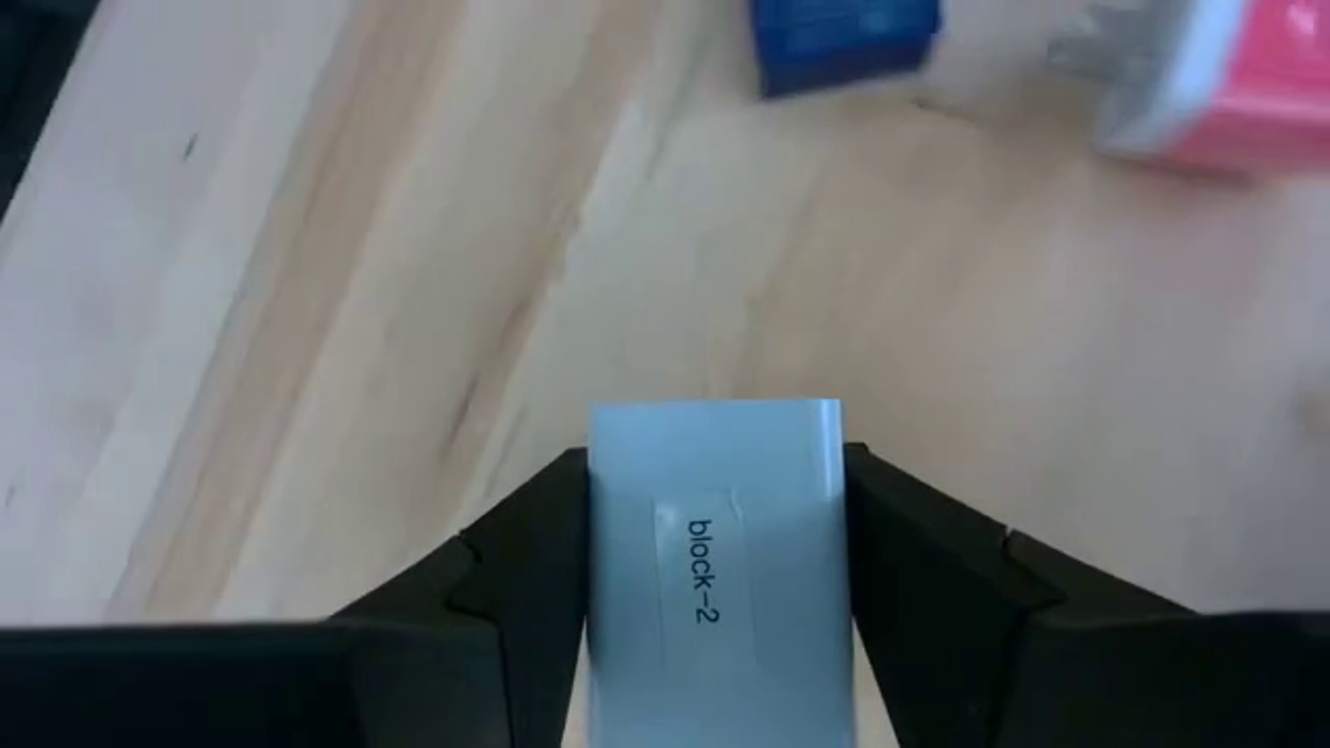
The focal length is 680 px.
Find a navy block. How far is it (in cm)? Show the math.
Pixel: (834, 42)
Endpoints: (757, 48), (929, 48)
Span in the image = 929 − 757 = 172 px
Real span ≈ 3.4 cm
Depth = focal length × real span / span in the image = 680 × 3.4 / 172 = 13.4 cm
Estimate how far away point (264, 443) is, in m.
0.153
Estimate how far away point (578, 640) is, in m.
0.091
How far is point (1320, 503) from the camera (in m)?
0.120
